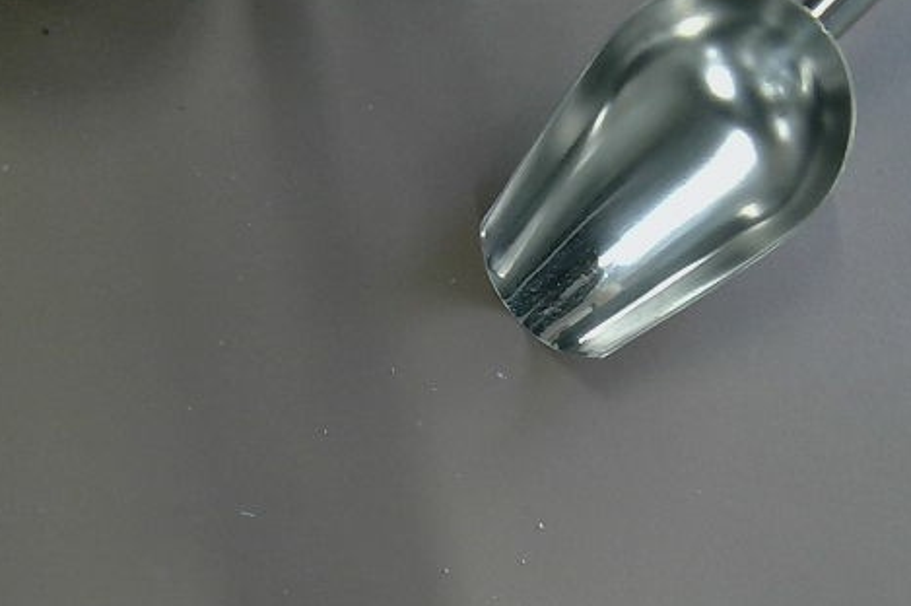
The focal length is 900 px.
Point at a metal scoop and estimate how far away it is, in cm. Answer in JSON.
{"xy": [669, 173], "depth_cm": 33.1}
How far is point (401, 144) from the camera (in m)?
0.361
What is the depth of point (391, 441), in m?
0.364
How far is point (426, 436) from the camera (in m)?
0.364
